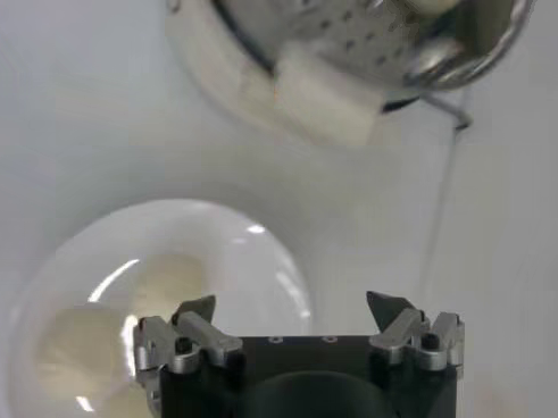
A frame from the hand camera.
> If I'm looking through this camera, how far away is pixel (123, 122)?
0.38 m
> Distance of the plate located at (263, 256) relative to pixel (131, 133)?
0.19 m
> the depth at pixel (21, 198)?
0.34 m
